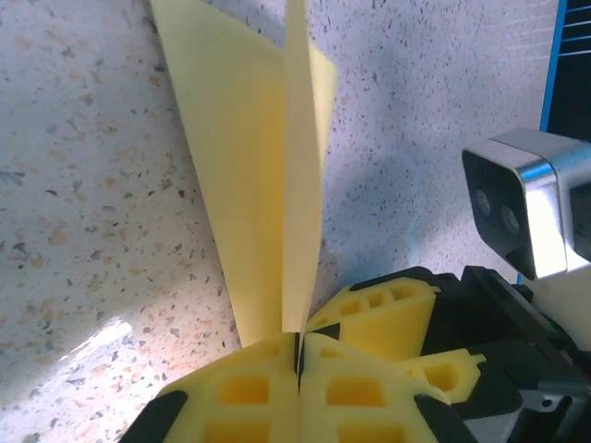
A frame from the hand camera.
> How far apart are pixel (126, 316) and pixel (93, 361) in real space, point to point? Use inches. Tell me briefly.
In the real scene, pixel (126, 316) and pixel (93, 361) are separated by 0.5 inches, point to point.
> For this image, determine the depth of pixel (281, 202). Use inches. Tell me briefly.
Pixel (281, 202) is at a depth of 5.2 inches.
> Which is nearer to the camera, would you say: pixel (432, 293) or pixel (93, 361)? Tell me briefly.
In the depth comparison of pixel (432, 293) and pixel (93, 361), the closer one is pixel (93, 361).
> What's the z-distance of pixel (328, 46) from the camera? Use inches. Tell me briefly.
From where the picture was taken, pixel (328, 46) is about 5.7 inches away.
